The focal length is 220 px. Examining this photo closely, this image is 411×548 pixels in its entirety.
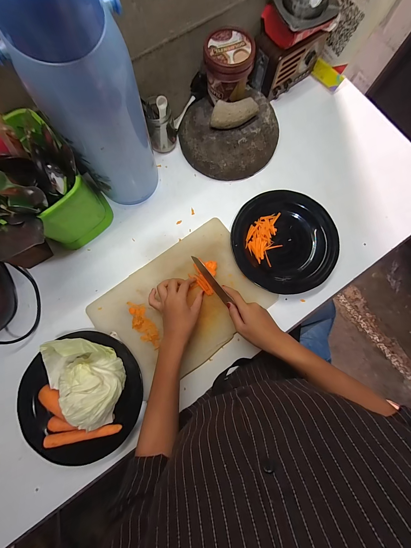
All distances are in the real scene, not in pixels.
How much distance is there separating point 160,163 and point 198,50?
226mm

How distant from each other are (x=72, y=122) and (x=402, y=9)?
1.806m

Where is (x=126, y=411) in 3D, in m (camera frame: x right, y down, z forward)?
(-0.152, 0.262, 0.422)

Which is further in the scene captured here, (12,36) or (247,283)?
(247,283)

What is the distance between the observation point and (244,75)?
42.7 cm

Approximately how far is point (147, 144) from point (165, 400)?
1.464ft

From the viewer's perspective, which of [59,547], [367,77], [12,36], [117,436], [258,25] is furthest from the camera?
[367,77]

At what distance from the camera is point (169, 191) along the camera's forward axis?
20.68 inches

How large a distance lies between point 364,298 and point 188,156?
1.378 meters

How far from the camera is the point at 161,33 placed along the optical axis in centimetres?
38.4

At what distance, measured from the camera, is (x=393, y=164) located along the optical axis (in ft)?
1.713

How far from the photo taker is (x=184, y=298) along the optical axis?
406mm

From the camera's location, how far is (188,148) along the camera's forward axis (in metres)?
0.514

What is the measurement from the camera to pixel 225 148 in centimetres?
48.6

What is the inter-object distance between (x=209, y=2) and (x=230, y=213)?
36.6 cm

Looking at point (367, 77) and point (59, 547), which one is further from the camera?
point (367, 77)

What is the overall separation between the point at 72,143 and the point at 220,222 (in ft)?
0.992

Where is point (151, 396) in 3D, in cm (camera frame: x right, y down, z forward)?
(-9.0, 20.6, 36.9)

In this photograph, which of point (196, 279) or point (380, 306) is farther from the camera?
point (380, 306)

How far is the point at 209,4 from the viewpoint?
1.291 feet

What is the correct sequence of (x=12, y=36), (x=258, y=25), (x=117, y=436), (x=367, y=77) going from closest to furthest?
(x=12, y=36) < (x=117, y=436) < (x=258, y=25) < (x=367, y=77)

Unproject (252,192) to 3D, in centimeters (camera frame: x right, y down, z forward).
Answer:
(11.2, -19.4, 52.7)

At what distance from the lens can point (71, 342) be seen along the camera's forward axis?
37.9 cm
